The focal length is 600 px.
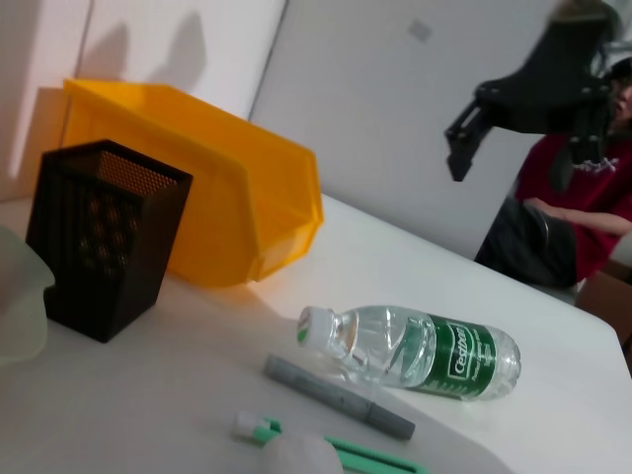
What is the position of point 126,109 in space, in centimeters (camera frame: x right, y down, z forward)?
(-14.2, -10.2, 47.1)

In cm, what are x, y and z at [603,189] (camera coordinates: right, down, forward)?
(97.8, -16.9, 202.1)

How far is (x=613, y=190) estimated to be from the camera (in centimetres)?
200.8

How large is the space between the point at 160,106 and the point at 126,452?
0.369 meters

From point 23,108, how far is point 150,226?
0.202 metres

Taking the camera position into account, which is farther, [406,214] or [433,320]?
[406,214]

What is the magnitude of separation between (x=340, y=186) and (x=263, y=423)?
0.590m

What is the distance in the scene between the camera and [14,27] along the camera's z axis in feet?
1.484

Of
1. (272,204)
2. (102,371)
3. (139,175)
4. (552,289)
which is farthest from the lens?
(552,289)

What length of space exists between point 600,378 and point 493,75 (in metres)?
0.407

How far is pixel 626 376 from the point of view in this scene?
2.129 feet

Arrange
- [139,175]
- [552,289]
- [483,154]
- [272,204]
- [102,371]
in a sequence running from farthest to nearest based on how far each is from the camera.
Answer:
[552,289] > [483,154] > [272,204] > [139,175] > [102,371]

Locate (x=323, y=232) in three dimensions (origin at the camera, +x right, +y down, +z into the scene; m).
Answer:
(0.017, -0.009, 0.739)

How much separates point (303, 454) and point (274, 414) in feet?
0.182

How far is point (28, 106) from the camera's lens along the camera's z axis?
498 mm

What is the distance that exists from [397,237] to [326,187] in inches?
6.10

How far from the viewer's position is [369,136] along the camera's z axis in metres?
0.876

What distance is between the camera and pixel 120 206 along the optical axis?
35.9 centimetres

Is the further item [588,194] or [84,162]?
[588,194]

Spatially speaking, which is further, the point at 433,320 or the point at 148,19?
the point at 148,19

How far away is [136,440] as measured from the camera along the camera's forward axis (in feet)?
1.076

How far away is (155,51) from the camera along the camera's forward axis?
626mm

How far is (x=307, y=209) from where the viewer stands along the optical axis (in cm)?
57.7
